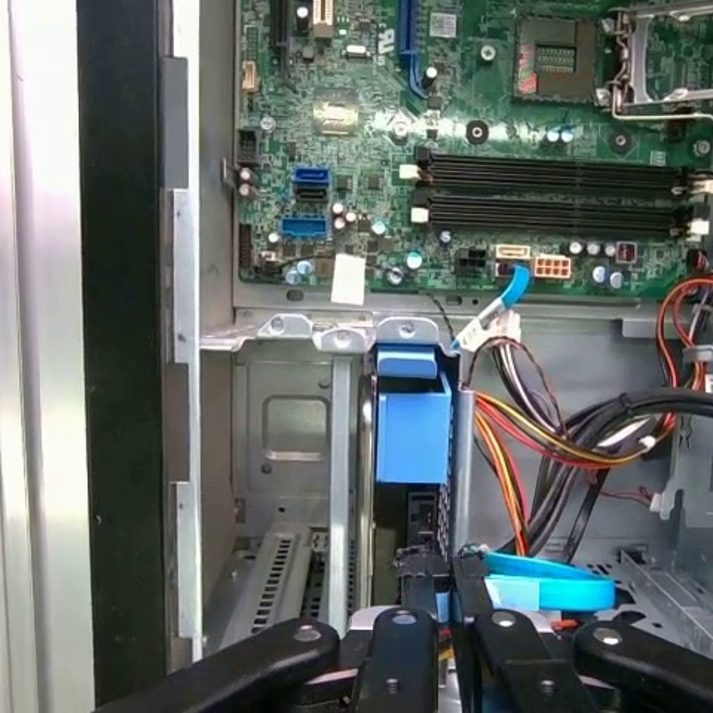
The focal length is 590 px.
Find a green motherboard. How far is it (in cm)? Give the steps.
Pixel: (431, 140)
Edges: (237, 142), (712, 150)
Span in the image = sqrt((712 - 237)^2 + (150 - 142)^2) = 475 px
Real span: about 24.9 cm
Distance = focal length * real span / span in the image = 590 * 24.9 / 475 = 30.9 cm
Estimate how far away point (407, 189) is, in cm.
30.5
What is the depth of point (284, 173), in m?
0.301
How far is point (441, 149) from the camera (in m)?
0.304
